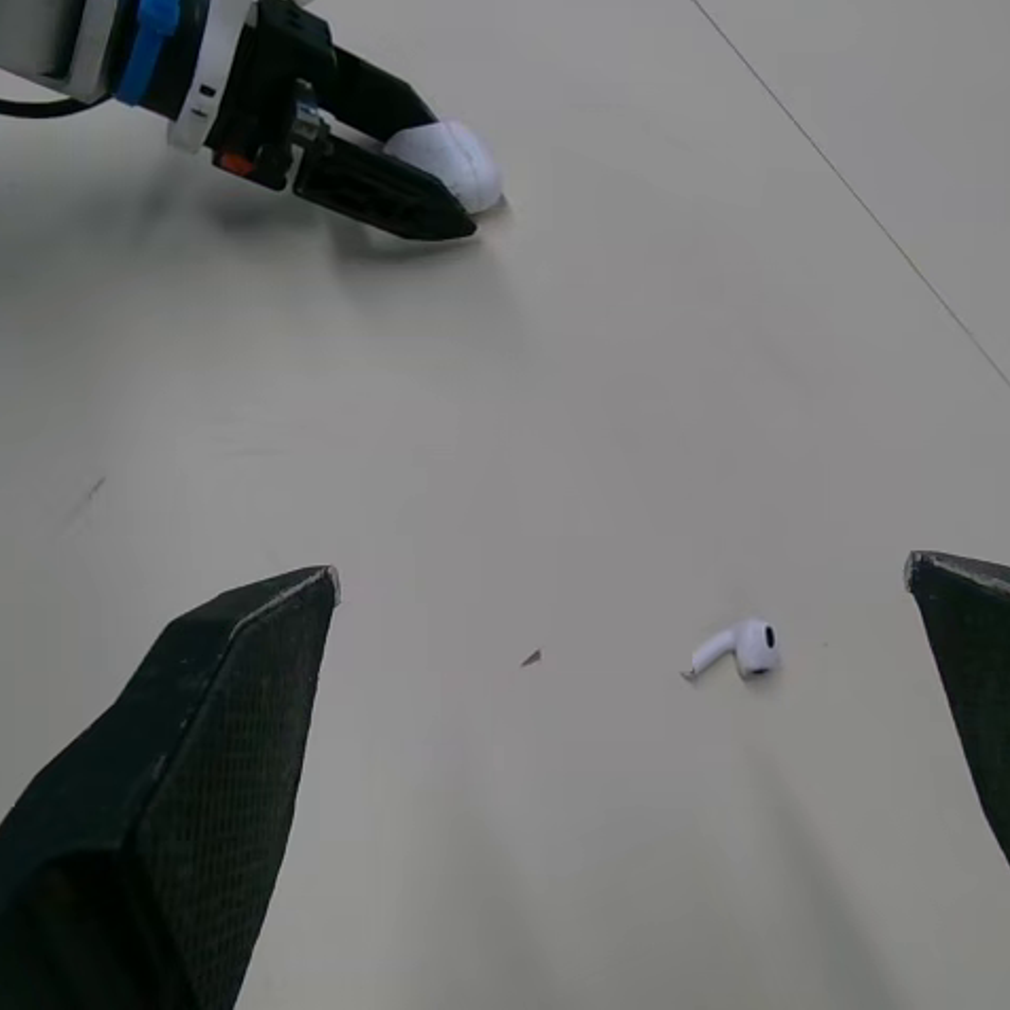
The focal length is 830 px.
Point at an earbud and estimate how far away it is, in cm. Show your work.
Position in the image: (752, 638)
Edge pixels: (699, 648), (778, 648)
Apparent span = 778 − 699 = 79 px
True span ≈ 2.3 cm
Distance from the camera = focal length × true span / apparent span = 830 × 2.3 / 79 = 24.2 cm
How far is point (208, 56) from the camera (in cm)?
27.7
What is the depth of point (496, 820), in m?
0.22
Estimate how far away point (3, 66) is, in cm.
27.4
